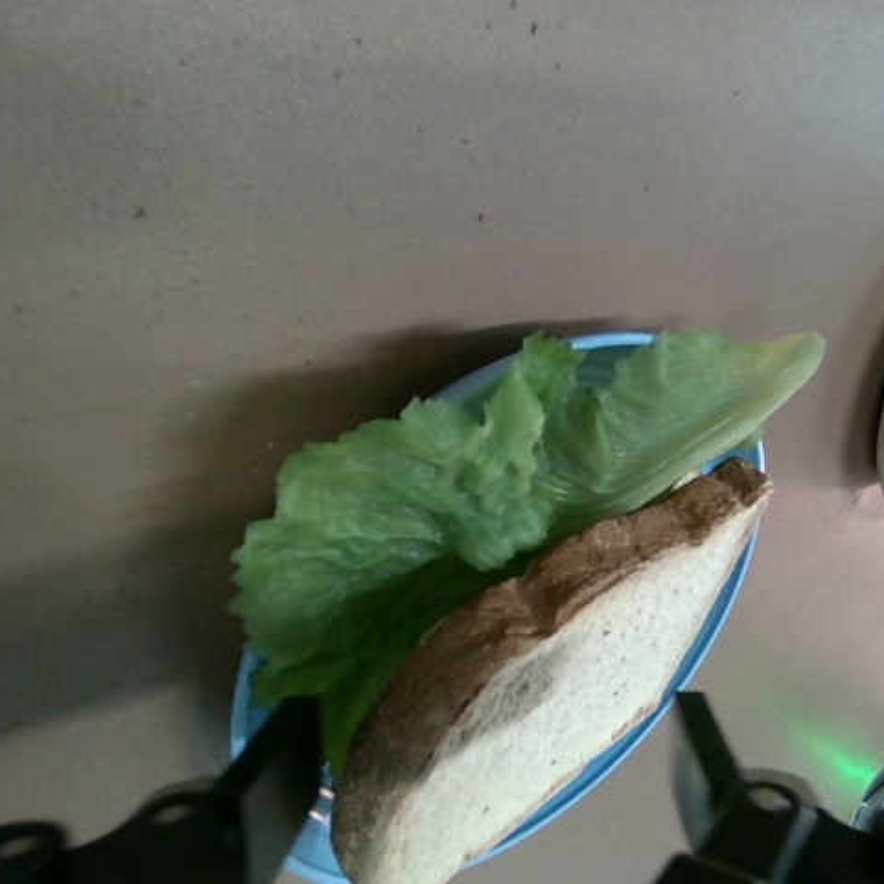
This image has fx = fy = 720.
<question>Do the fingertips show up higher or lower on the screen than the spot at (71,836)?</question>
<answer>Higher</answer>
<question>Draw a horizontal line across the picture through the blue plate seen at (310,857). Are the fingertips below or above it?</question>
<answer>Above</answer>
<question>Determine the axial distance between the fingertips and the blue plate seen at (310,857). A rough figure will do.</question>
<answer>3 centimeters</answer>
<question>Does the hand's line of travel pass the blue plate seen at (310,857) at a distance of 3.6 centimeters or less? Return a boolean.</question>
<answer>False</answer>
